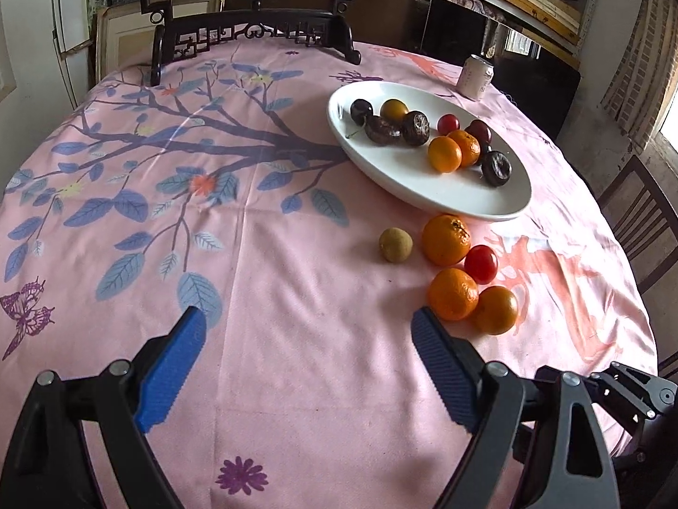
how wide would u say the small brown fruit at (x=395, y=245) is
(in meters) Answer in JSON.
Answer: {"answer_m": 0.026}
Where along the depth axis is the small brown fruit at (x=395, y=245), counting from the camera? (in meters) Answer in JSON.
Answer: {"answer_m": 0.203}
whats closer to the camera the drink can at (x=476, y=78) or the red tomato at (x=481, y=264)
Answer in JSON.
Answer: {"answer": "red tomato"}
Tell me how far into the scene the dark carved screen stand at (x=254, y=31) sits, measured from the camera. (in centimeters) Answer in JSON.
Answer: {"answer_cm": 44.8}
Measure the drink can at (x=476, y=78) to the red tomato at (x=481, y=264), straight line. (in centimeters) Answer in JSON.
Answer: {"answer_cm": 46.3}
